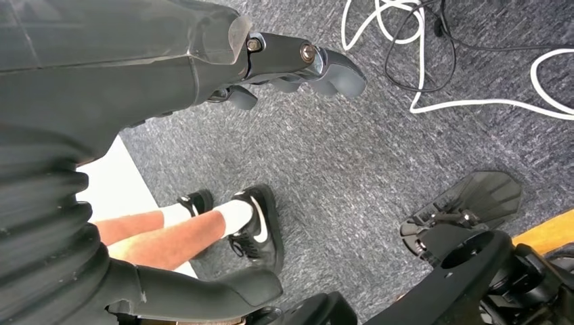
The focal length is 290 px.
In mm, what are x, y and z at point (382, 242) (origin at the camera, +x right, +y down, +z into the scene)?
(221, 180, 678)

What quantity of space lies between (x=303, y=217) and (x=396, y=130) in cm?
34.3

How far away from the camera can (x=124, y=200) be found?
1.222 m

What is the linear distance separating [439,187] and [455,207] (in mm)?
52

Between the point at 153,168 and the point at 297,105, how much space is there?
2.574ft

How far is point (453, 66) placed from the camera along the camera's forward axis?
515 millimetres

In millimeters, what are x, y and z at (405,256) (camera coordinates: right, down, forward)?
(263, 207, 652)

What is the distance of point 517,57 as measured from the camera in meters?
0.477

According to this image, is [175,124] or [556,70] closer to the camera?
[556,70]

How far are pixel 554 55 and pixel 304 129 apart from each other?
0.485 meters

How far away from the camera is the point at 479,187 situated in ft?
1.722

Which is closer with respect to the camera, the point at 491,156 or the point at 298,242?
the point at 491,156

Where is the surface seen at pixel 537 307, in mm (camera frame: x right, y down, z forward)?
(153, 87, 177)

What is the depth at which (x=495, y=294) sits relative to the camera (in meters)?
0.201

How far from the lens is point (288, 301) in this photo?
0.903 m

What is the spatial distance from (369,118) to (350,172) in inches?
5.27

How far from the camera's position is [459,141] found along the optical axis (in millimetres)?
549

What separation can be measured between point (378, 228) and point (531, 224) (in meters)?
0.281

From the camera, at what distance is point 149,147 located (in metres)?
1.223

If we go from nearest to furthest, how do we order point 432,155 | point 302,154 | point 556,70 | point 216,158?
point 556,70
point 432,155
point 302,154
point 216,158

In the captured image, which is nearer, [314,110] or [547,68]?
[547,68]

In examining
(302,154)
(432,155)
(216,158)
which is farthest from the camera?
(216,158)

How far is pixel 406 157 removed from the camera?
0.612 meters
